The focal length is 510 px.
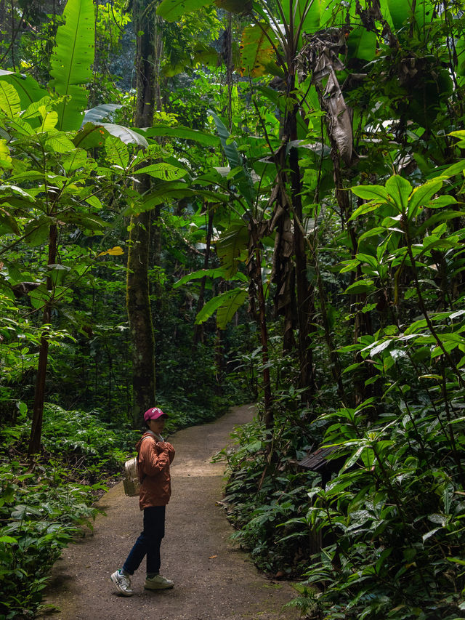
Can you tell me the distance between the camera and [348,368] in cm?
295

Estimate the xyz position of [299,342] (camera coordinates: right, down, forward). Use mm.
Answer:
(698, 340, 5270)

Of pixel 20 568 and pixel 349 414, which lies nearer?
pixel 349 414

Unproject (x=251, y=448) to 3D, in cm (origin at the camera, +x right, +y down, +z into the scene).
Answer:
(19, 145, 531)

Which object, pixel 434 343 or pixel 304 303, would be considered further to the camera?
pixel 304 303

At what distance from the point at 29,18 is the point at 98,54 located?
8.59ft

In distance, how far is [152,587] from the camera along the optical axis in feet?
13.8

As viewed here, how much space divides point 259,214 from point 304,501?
393cm

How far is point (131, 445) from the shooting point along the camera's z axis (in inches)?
338

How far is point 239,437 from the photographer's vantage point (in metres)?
6.38

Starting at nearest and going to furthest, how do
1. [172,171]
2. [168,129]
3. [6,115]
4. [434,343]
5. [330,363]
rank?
1. [434,343]
2. [6,115]
3. [172,171]
4. [330,363]
5. [168,129]

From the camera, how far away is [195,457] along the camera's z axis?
368 inches

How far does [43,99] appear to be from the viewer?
320cm

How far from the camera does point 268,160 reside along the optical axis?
19.2 ft

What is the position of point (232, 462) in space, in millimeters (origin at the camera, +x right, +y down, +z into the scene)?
(5, 1977, 6570)

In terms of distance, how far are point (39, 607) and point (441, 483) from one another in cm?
284

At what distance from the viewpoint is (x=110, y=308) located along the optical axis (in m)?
11.1

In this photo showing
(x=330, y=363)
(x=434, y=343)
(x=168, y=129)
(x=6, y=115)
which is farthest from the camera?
(x=168, y=129)

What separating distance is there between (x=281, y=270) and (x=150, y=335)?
14.9 feet

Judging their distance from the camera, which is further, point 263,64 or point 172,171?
point 263,64

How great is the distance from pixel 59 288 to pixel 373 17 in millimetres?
4029

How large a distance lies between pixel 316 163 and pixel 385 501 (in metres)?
3.57

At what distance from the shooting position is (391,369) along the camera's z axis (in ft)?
9.76
